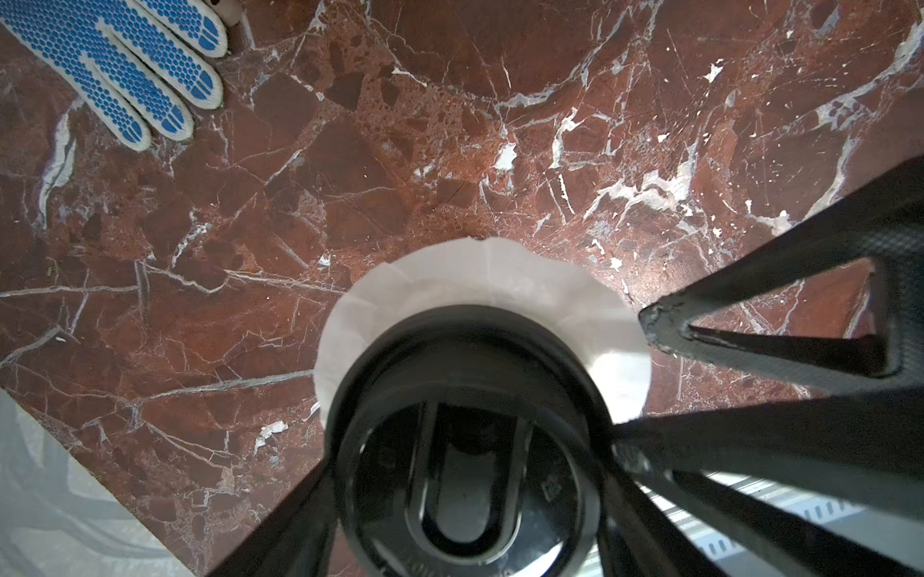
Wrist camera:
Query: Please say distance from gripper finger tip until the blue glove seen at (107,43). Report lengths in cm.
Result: 36.6 centimetres
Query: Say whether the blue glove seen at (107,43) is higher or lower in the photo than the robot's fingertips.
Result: higher
